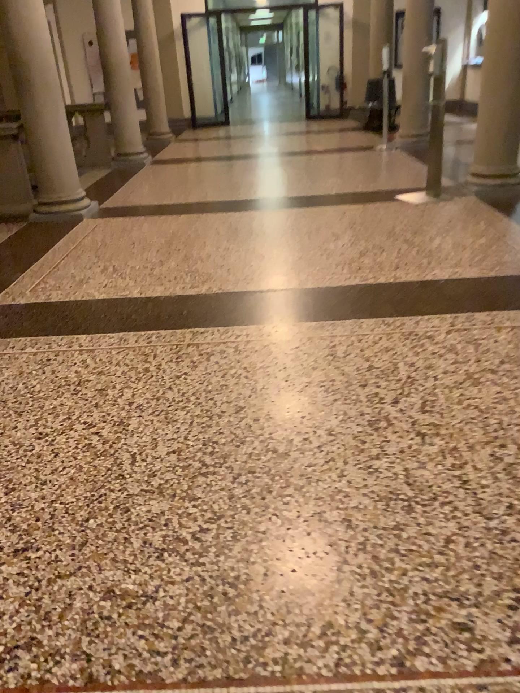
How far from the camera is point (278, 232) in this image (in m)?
4.57

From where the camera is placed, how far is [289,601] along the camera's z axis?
4.88ft

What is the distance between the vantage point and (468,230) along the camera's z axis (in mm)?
4348

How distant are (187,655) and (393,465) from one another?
2.98ft

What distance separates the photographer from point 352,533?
66.4 inches

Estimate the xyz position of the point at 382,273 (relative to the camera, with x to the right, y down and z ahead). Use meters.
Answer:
(0.78, -0.42, 3.64)

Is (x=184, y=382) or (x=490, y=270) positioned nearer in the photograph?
(x=184, y=382)

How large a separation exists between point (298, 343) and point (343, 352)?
24 cm

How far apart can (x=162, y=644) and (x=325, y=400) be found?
3.83 ft

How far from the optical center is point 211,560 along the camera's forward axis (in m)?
1.63

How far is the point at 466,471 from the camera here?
6.21ft

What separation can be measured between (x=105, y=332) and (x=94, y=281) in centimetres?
88

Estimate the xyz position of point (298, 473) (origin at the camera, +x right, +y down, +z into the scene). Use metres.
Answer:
(0.13, 0.46, 1.95)

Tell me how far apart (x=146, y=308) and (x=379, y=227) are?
2096 mm

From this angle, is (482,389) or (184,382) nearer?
(482,389)

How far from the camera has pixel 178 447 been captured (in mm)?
2125

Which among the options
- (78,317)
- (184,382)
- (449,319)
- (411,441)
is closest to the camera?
(411,441)

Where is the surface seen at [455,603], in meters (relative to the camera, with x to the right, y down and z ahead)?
(0.49, 0.67, 1.45)

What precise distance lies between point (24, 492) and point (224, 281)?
2.04 meters

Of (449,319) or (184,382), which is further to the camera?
(449,319)

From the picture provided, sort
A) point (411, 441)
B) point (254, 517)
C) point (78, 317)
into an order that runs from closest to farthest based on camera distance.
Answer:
point (254, 517)
point (411, 441)
point (78, 317)

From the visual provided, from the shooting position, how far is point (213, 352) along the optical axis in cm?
280

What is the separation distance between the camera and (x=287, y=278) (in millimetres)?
3654
